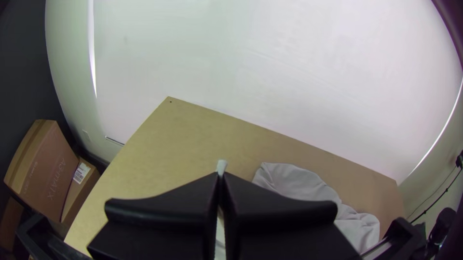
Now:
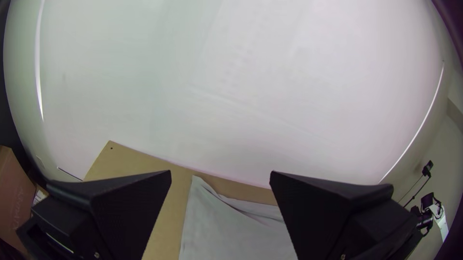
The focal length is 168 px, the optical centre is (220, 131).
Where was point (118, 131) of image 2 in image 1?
[178, 86]
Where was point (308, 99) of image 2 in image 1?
[347, 56]
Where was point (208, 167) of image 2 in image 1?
[262, 122]
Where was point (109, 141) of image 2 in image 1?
[168, 97]
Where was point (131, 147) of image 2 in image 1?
[190, 102]
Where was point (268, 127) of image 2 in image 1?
[316, 81]
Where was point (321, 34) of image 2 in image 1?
[349, 0]
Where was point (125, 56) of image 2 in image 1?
[188, 18]
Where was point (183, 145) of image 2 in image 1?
[240, 97]
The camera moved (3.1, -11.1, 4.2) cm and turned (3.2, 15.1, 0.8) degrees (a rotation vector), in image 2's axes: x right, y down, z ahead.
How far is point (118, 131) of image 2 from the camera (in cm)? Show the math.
Match in image 1: (178, 86)
Lens distortion: too large to triangulate
Estimated depth: about 41.5 cm
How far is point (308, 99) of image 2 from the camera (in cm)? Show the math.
Match in image 1: (347, 56)
Lens distortion: too large to triangulate
Estimated depth: about 37.3 cm
